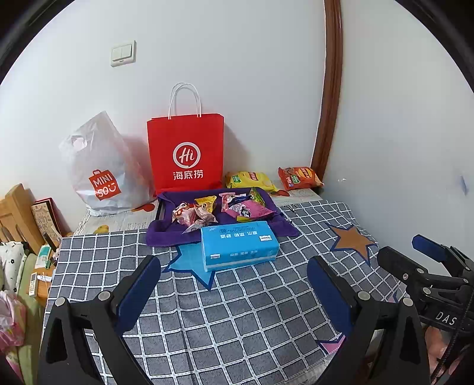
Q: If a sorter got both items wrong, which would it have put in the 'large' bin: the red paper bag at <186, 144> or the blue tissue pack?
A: the blue tissue pack
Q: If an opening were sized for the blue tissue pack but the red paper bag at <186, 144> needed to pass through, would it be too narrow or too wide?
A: too narrow
